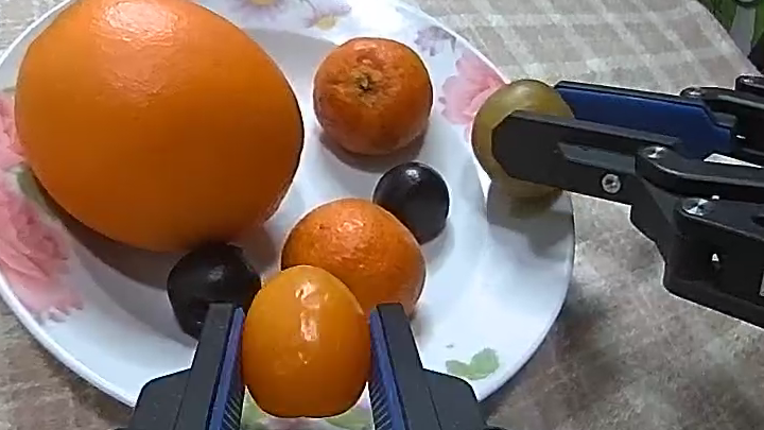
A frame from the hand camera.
1. If the floral white plate at 92,295 is your reference, is the small orange fruit at 369,85 up or down in this image?
Up.
2. In this photo, with respect to the floral white plate at 92,295, does the small orange fruit at 369,85 appear left or right?
Right.
3. Suppose the fingers open to 90 mm. Is the small orange fruit at 369,85 too wide to slip between them?
No.
